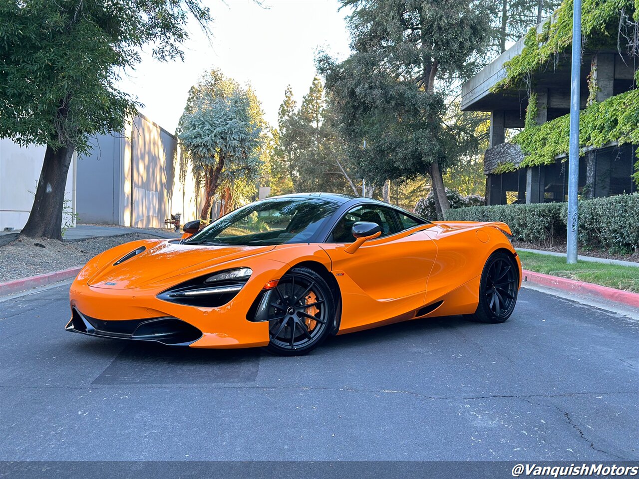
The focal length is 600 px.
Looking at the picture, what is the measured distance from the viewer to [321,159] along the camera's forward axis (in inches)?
2323

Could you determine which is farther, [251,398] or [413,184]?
[413,184]

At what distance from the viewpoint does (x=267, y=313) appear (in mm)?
4426

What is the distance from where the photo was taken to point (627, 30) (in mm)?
16109

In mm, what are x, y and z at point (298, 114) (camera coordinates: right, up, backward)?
(-2266, 13408, -63875)

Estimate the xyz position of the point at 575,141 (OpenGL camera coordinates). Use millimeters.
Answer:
(5284, 2022, -12328)

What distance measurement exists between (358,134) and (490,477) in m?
30.0

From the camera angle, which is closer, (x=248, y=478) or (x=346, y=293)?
(x=248, y=478)

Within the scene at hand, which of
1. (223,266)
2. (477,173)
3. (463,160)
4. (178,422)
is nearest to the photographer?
(178,422)

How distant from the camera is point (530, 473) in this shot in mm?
2729

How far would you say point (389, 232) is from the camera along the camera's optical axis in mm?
5594

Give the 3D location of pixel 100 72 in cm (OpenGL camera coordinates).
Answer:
(-421, 322, -1151)

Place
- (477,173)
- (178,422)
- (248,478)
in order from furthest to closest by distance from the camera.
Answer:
(477,173) → (178,422) → (248,478)

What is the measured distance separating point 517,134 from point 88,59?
17713mm

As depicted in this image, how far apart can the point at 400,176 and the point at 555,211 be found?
14.8m

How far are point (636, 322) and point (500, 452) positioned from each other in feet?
14.7

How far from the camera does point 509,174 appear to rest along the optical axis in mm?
25906

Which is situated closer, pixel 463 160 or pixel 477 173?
pixel 463 160

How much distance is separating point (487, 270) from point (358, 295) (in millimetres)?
1851

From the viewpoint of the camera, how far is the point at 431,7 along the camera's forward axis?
27.4 m

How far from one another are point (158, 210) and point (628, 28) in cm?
2704

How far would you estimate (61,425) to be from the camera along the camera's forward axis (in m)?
3.24

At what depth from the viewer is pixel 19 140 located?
473 inches
